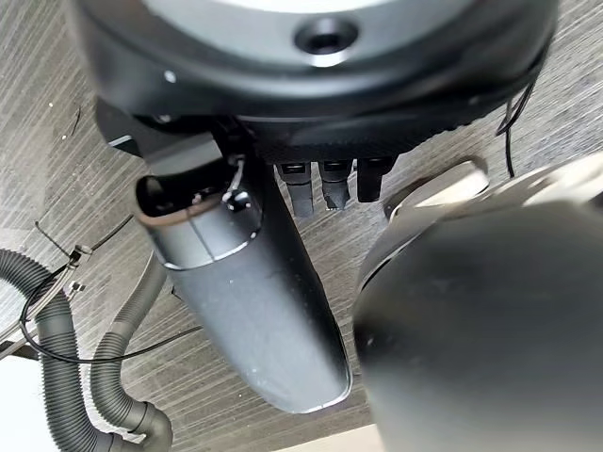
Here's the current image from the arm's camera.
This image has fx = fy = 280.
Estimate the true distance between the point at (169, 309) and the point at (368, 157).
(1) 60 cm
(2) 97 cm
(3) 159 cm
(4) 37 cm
(2) 97 cm
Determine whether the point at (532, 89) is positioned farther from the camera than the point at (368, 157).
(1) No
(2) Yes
(2) Yes
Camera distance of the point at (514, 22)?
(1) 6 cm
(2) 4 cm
(2) 4 cm
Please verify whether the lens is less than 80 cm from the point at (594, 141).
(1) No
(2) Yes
(2) Yes
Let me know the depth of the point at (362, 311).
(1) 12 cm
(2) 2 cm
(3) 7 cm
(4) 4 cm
(1) 12 cm
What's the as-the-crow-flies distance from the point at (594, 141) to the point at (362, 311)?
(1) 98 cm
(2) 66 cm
(2) 66 cm
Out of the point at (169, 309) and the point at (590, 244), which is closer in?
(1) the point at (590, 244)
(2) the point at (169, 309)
(1) the point at (590, 244)
